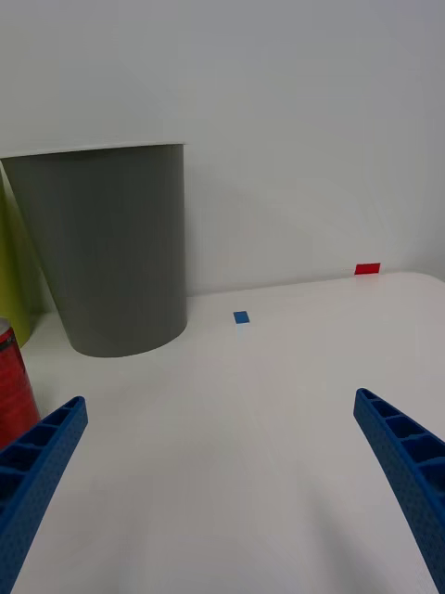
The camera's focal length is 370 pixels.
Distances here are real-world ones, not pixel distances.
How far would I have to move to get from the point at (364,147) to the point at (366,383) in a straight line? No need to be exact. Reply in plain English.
Estimated: 37 cm.

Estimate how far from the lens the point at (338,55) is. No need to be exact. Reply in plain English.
The camera is 48 cm from the point at (338,55).

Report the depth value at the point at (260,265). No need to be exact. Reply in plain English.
I'd say 60 cm.

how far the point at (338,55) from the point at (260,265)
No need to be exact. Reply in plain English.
The distance is about 31 cm.

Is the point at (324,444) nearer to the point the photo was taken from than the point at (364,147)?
yes

